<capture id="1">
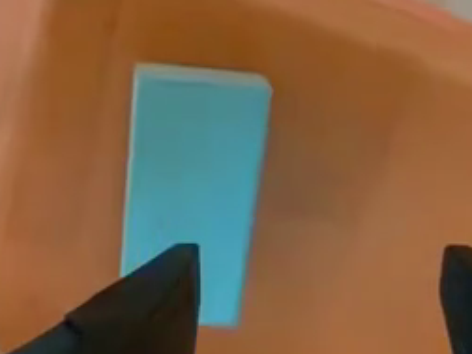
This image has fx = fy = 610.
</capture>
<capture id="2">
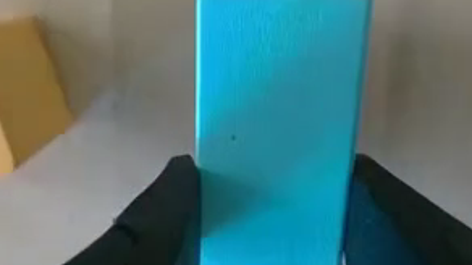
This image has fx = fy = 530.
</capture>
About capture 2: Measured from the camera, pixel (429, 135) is 0.12m away.
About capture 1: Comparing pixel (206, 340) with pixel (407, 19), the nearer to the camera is pixel (407, 19).
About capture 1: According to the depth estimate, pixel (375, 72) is 0.15m from the camera.
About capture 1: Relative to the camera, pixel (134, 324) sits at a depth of 0.07m.
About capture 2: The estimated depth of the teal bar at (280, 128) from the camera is 0.09m.
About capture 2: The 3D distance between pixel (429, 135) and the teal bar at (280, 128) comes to 0.05m.
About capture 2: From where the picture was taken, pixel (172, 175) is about 0.09m away.
